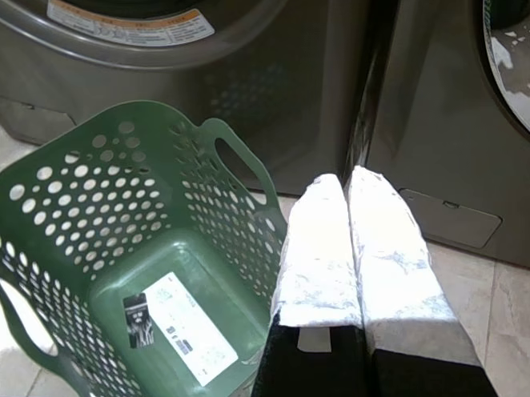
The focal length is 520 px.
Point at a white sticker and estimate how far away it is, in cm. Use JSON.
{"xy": [195, 338], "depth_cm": 84.1}
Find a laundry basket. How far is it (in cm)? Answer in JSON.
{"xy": [121, 218], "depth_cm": 82.2}
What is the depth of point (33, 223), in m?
0.689
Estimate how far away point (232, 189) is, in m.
0.689
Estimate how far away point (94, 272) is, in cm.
85.5
